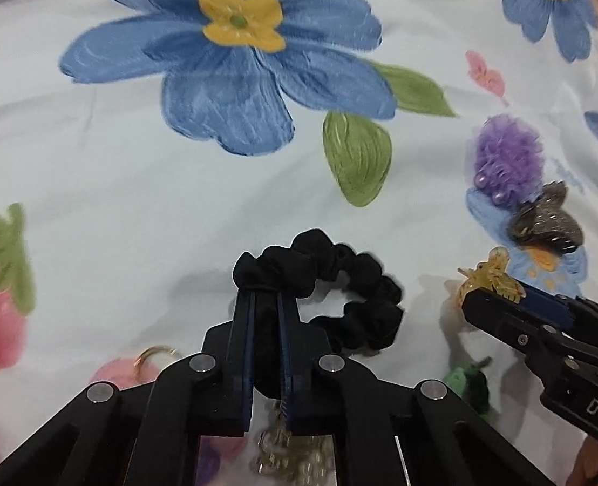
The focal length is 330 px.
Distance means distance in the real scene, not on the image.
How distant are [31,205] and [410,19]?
0.40 meters

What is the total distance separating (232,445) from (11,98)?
24.3 cm

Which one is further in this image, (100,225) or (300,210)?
(300,210)

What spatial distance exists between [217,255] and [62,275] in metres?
0.08

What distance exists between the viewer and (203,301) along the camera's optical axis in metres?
0.14

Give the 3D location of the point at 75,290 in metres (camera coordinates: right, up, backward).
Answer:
(-0.103, -0.025, -0.130)

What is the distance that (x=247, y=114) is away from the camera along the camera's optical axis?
19.5 cm

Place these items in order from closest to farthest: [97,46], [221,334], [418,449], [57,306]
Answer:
[418,449] → [221,334] → [57,306] → [97,46]

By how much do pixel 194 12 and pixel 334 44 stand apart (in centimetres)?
12.8

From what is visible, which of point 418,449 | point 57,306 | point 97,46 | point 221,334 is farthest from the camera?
point 97,46

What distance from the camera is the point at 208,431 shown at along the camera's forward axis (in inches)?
2.59

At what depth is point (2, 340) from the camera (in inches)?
4.28

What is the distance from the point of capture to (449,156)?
23.8 cm

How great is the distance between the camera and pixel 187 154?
170 millimetres

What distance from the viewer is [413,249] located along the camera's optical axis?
0.19 metres

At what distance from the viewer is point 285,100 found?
0.21 metres

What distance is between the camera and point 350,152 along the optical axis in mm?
195

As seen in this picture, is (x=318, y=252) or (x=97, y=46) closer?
(x=318, y=252)

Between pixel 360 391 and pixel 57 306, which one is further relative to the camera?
pixel 57 306

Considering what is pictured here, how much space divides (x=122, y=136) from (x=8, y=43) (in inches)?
5.73

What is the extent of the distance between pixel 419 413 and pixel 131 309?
12.4 centimetres

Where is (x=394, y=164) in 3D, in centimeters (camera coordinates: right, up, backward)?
(6.3, 5.0, -20.8)

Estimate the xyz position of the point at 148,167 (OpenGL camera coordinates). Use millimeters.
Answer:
(-80, 39, -161)
